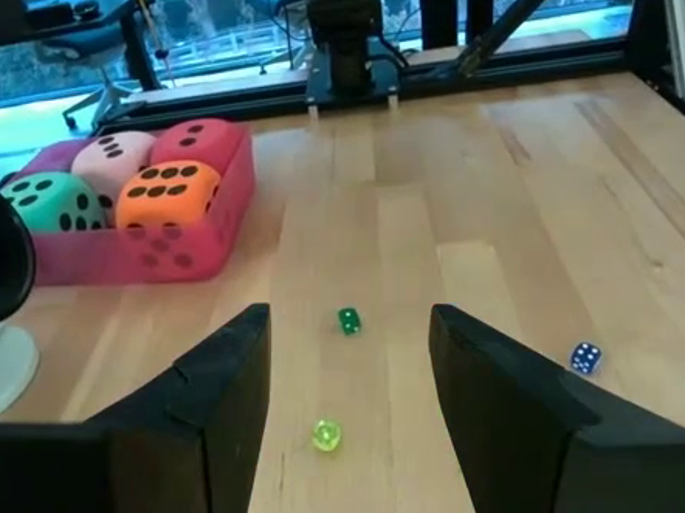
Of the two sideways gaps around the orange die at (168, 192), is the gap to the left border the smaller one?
Yes.
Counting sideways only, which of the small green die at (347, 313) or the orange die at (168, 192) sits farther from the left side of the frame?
The small green die.
